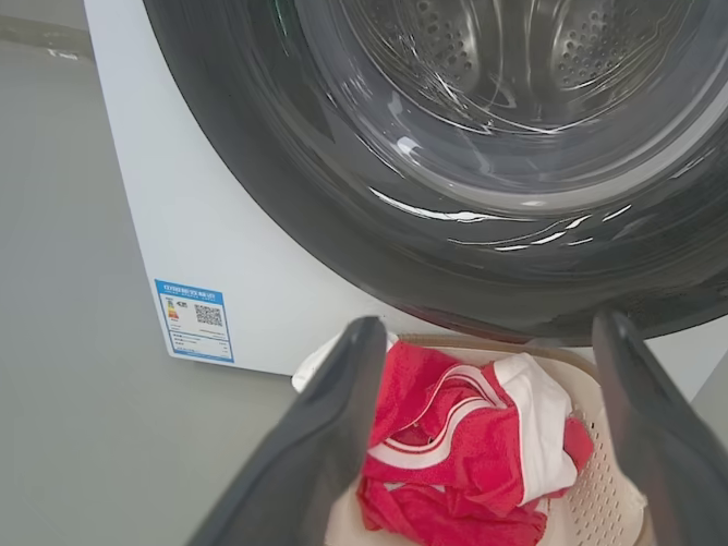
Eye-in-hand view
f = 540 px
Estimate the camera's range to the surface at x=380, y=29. About 0.389 m
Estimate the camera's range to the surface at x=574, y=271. About 0.401 m
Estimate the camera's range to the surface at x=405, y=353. About 0.474 m
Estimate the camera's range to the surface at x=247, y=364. About 0.642 m
